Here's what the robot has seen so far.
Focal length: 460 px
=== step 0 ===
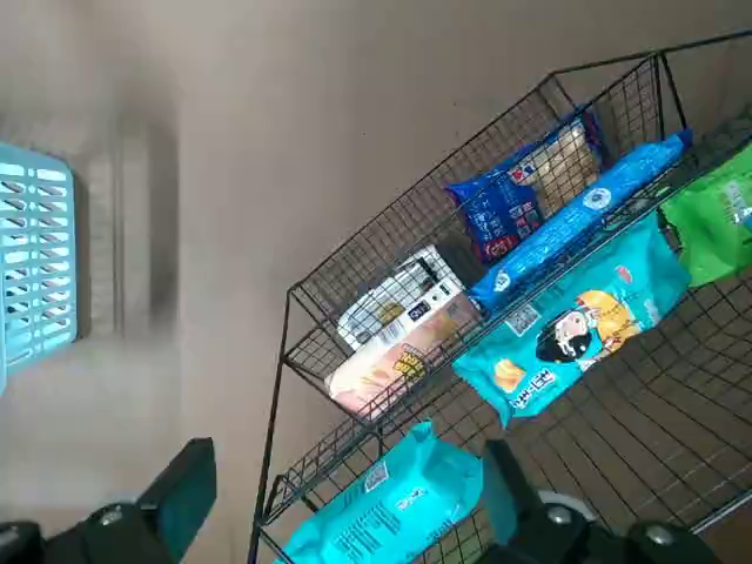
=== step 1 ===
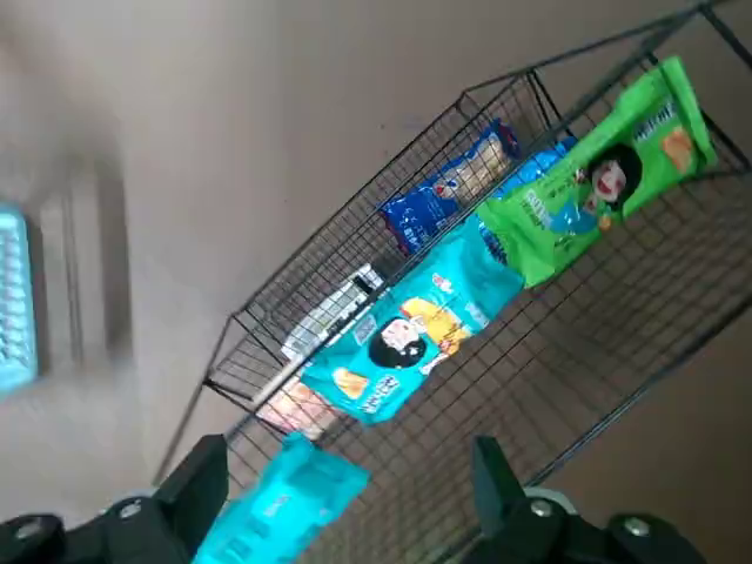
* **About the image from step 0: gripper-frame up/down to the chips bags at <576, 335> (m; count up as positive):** 0.022
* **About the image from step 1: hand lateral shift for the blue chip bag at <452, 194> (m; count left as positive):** -0.098
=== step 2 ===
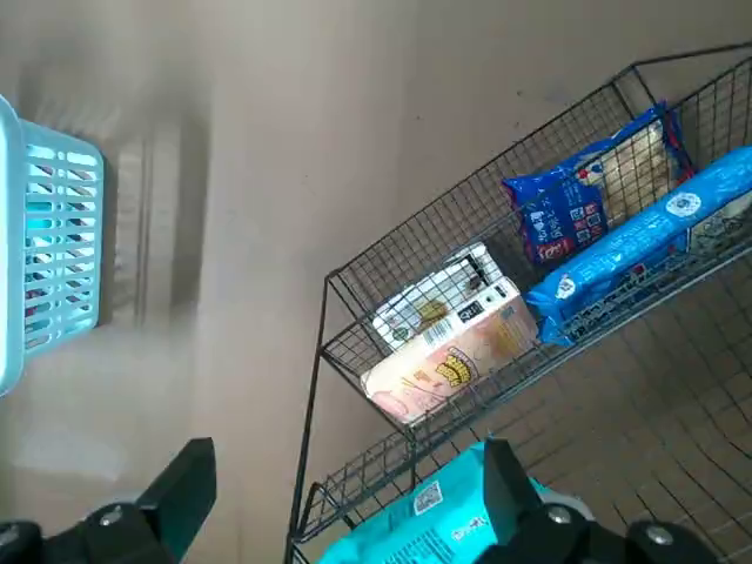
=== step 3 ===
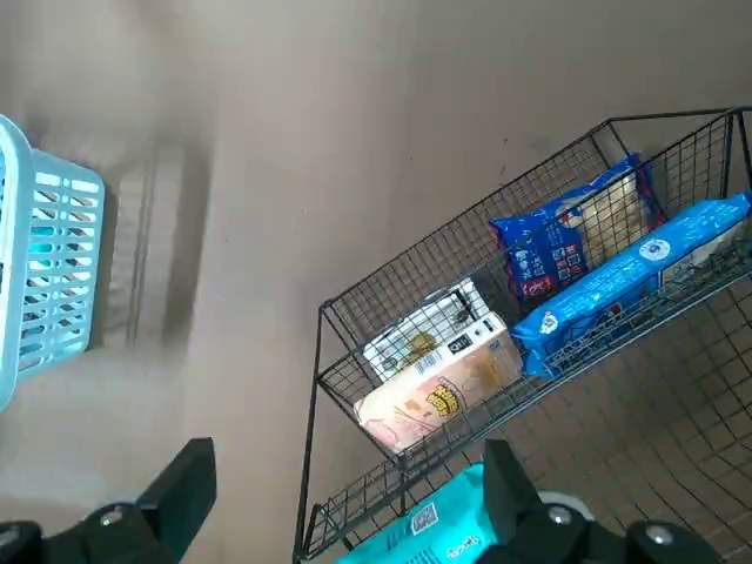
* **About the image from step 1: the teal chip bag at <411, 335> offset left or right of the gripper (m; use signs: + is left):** -0.026
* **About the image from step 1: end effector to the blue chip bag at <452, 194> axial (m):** 0.410
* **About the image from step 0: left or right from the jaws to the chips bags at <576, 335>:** right
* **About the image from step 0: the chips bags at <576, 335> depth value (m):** 0.221
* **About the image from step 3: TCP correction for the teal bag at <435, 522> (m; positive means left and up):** [-0.038, -0.075]
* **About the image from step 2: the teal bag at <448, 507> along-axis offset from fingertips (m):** 0.048
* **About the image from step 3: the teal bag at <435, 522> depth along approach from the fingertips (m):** 0.066
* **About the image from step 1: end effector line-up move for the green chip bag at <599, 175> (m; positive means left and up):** [-0.117, 0.099]
